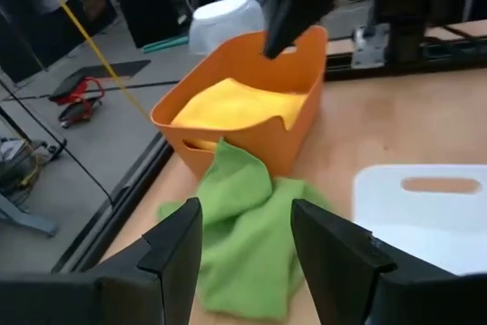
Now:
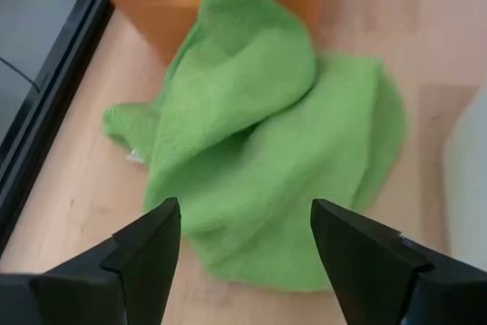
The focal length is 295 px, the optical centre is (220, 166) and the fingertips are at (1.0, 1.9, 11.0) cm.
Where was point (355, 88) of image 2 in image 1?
[292, 194]
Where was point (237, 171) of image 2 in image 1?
[224, 240]
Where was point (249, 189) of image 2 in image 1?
[227, 246]
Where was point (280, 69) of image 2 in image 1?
[252, 185]
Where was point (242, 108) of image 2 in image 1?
[230, 204]
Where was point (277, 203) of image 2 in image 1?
[242, 254]
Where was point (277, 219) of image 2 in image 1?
[241, 263]
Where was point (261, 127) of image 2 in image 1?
[240, 216]
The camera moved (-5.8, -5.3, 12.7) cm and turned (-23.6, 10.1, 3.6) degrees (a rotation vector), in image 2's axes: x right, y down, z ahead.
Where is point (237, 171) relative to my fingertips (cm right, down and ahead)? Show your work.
Same point in image 1: (224, 240)
Lens distortion: small
Corrected for the turn = (224, 240) rotated by (23.6, -10.1, -3.6) degrees = (172, 118)
Disparity in x = 172 - 237 = -65 px
Pixels from centre = 172 - 220 = -48 px
Depth = (focal length * move right - pixels from centre * move ahead) / disparity = (295 * (-5.8) - (-48) * 12.7) / (-65) = (-1711 - (-609.6)) / (-65) = -1101.4 / (-65) = 16.9 cm
Right of the camera = (x - centre x) * depth / focal length = (237 - 220) * 16.9 / 295 = 1.0 cm
Down from the camera = (y - centre y) * depth / focal length = (171 - 166) * 16.9 / 295 = 0.3 cm
From the fingertips = (right, down, depth) - fingertips = (1.0, 0.3, 16.9) - (1.0, 1.9, 11.0) = (0.0, -1.6, 5.9) cm
Would the fingertips close on that exact spot? no
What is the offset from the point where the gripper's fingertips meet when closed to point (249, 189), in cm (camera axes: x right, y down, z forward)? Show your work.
Same point in image 1: (227, 246)
Lens distortion: small
Corrected for the turn = (227, 246) rotated by (23.6, -10.1, -3.6) degrees = (176, 123)
Disparity in x = 176 - 249 = -73 px
Pixels from centre = 176 - 220 = -44 px
Depth = (focal length * move right - pixels from centre * move ahead) / disparity = (295 * (-5.8) - (-44) * 12.7) / (-73) = (-1711 - (-558.8)) / (-73) = -1152.2 / (-73) = 15.8 cm
Right of the camera = (x - centre x) * depth / focal length = (249 - 220) * 15.8 / 295 = 1.6 cm
Down from the camera = (y - centre y) * depth / focal length = (189 - 166) * 15.8 / 295 = 1.2 cm
From the fingertips = (right, down, depth) - fingertips = (1.6, 1.2, 15.8) - (1.0, 1.9, 11.0) = (0.6, -0.7, 4.8) cm
Would the fingertips close on that exact spot? no
